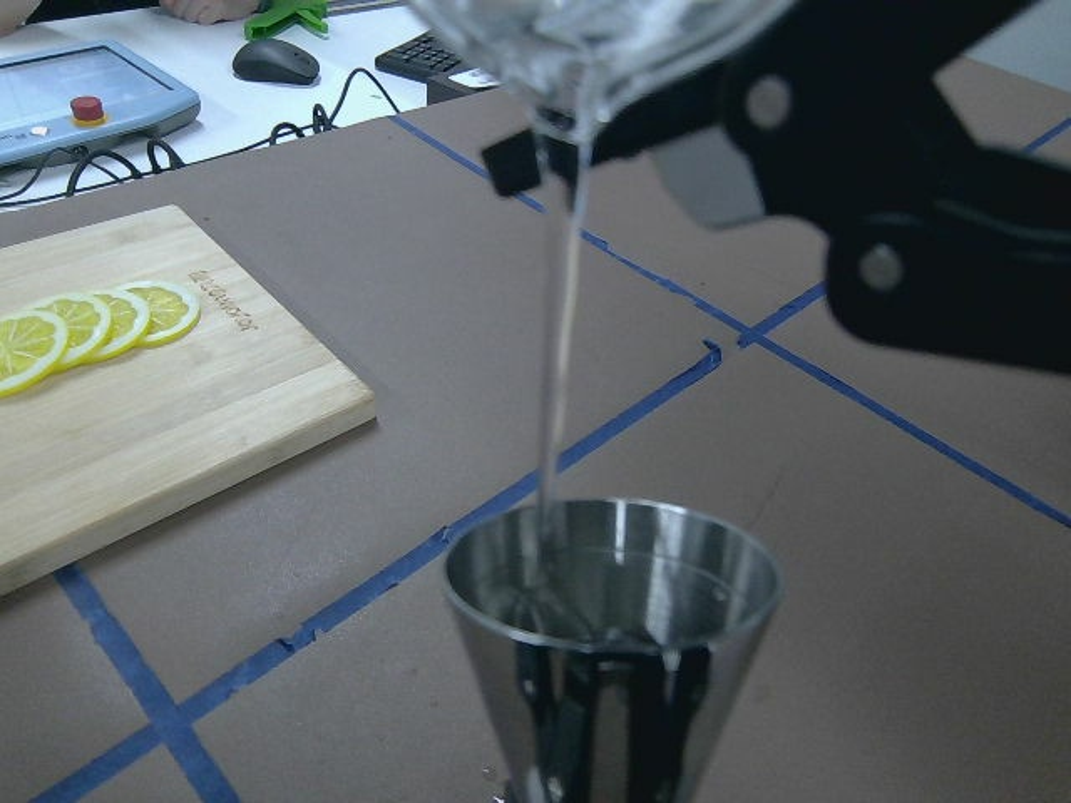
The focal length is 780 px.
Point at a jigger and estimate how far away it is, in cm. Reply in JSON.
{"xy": [611, 623], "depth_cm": 18.3}
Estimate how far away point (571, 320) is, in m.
0.503
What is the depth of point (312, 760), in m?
0.283
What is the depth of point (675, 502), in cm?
39.6
